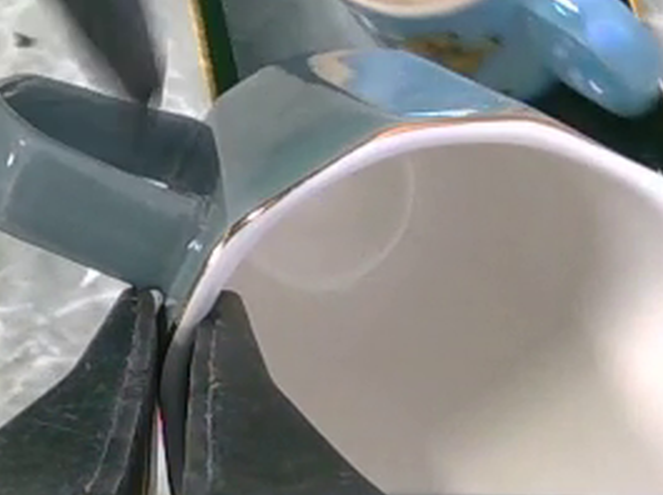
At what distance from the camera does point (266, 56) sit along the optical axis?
46.0 centimetres

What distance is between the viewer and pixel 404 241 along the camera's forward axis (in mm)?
184

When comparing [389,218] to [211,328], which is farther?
[389,218]

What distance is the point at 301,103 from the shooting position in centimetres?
15.1

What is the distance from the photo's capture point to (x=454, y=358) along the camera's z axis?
0.588ft

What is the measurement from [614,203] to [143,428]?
85 mm

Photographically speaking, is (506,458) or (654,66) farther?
(654,66)

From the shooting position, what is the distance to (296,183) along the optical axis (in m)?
0.124

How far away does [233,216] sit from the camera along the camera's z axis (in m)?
0.125

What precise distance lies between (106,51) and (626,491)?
0.104 m

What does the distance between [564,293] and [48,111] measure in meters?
0.089

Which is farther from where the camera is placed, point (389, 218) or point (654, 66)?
point (654, 66)

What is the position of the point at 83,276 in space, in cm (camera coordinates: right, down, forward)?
(-12.4, 1.4, 48.1)

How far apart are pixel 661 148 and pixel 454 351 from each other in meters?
0.243

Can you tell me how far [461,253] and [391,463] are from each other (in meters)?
0.039

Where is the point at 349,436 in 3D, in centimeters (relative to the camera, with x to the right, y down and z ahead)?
(0.3, 3.3, 17.4)

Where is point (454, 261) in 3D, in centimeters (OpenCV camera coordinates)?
(2.1, 0.2, 18.0)

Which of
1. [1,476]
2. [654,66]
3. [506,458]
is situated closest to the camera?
[1,476]

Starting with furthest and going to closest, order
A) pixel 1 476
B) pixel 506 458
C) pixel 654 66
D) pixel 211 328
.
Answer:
pixel 654 66, pixel 506 458, pixel 211 328, pixel 1 476

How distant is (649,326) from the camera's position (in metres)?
0.160

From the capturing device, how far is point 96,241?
135mm

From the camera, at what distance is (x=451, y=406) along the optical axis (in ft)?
0.583

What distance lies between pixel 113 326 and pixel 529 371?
3.16 inches
